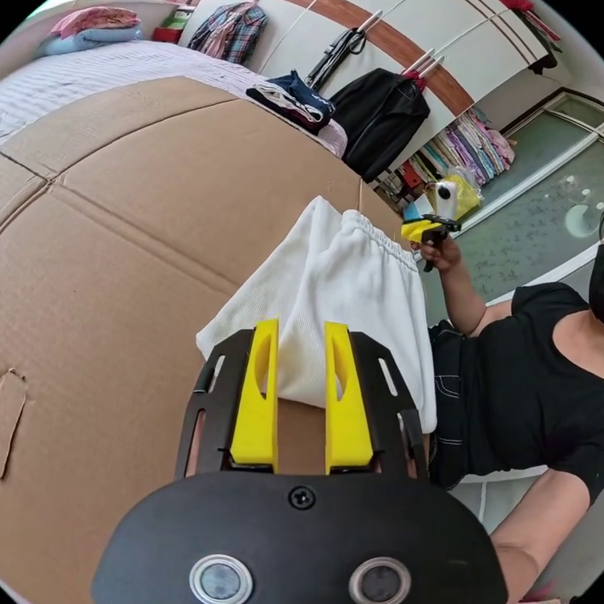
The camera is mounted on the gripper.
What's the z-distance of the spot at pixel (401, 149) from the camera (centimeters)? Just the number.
196.8
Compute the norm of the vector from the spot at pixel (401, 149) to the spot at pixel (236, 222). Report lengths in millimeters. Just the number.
2470
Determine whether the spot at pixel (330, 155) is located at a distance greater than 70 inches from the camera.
No
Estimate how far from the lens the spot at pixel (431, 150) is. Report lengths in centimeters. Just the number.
210.6
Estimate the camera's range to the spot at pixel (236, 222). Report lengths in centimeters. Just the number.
38.2
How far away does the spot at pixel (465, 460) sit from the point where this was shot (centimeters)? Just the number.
41.9
